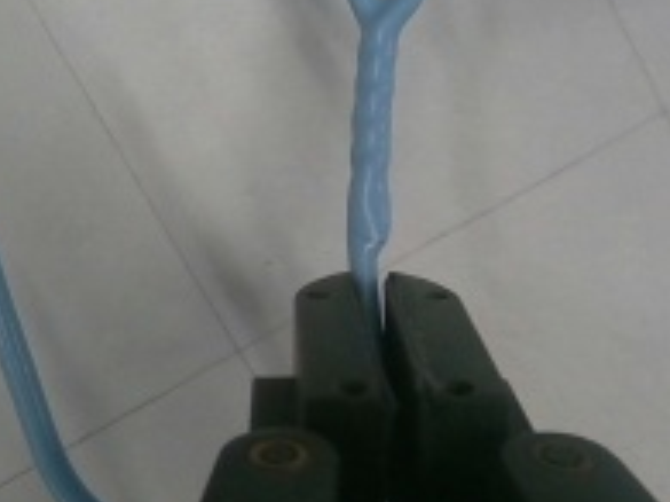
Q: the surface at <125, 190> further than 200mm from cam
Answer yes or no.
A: No.
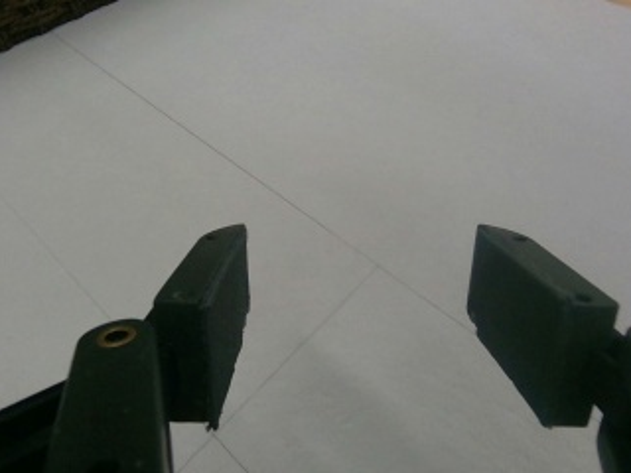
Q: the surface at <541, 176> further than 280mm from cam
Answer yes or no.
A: No.
